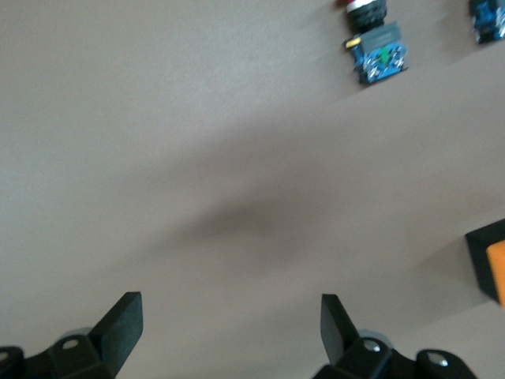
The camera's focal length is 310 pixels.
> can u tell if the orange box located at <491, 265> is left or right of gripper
To bring the tool in line with the orange box located at <491, 265>, nudge it right.
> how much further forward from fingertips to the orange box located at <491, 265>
In the pointing direction, the distance still to close between the jaws and the orange box located at <491, 265> is 12.9 centimetres.
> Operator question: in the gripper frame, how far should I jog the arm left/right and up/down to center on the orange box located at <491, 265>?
Aligning the claw with the orange box located at <491, 265> in gripper coordinates takes 24.5 centimetres to the right and 3.0 centimetres down.
